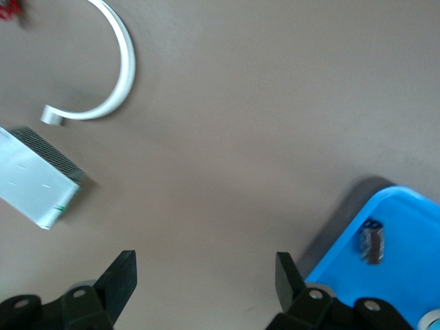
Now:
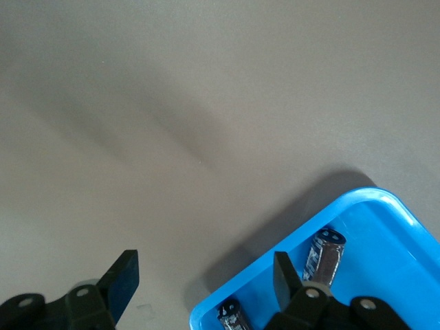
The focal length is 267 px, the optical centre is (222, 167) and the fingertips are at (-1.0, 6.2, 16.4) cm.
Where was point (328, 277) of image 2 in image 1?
[377, 253]
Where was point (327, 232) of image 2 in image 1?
[369, 222]
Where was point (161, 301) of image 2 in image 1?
[263, 302]
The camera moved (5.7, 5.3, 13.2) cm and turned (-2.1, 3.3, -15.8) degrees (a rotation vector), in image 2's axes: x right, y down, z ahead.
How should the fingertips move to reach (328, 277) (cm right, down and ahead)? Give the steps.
Match in image 1: (377, 253)
Lens distortion: small
With the camera's turn undone = (377, 253) rotated by (2.1, -3.3, 15.8) degrees = (329, 275)
Parallax in y = 275 - 277 = -2 px, too small to triangulate
Depth: about 26.1 cm
Right of the camera = (x - centre x) * depth / focal length = (328 - 222) * 26.1 / 267 = 10.4 cm
Down from the camera = (y - centre y) * depth / focal length = (277 - 167) * 26.1 / 267 = 10.8 cm
Offset = (right, down, depth) - fingertips = (10.4, 10.8, 26.1) - (-1.0, 6.2, 16.4) = (11.4, 4.6, 9.7) cm
If I closed now, would that point be between the fingertips? no
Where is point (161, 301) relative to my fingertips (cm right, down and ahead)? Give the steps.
Match in image 1: (263, 302)
Lens distortion: small
With the camera's turn undone = (263, 302) rotated by (2.1, -3.3, 15.8) degrees = (211, 293)
Parallax in x = 211 - 161 = 50 px
Pixels from centre = 211 - 222 = -11 px
Depth = (focal length * move right - pixels from centre * move ahead) / parallax = (267 * 5.7 - (-11) * 13.2) / 50 = (1521.9 - (-145.2)) / 50 = 1667.1 / 50 = 33.3 cm
Right of the camera = (x - centre x) * depth / focal length = (161 - 222) * 33.3 / 267 = -7.6 cm
Down from the camera = (y - centre y) * depth / focal length = (301 - 167) * 33.3 / 267 = 16.7 cm
Offset = (right, down, depth) - fingertips = (-7.6, 16.7, 33.3) - (-1.0, 6.2, 16.4) = (-6.6, 10.5, 16.9) cm
If I closed now, would that point be between the fingertips? no
